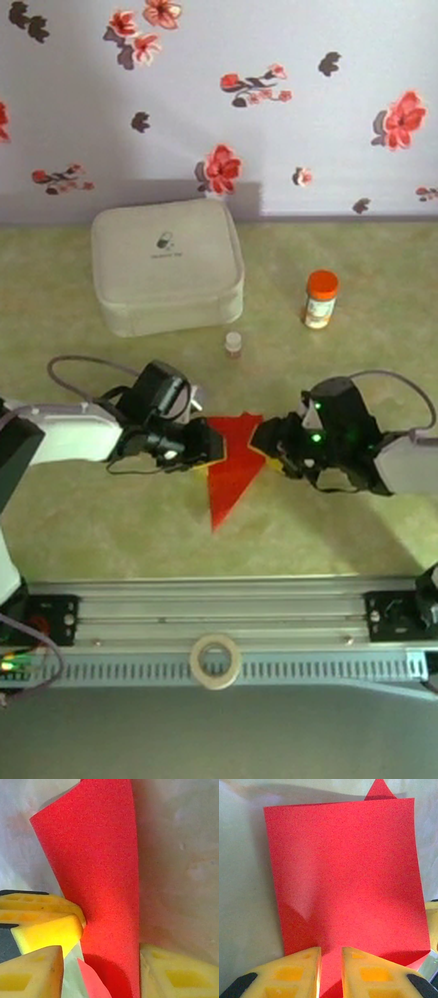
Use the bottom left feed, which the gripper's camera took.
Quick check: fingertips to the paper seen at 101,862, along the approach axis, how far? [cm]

~3.9 cm

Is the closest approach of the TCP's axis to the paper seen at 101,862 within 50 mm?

yes

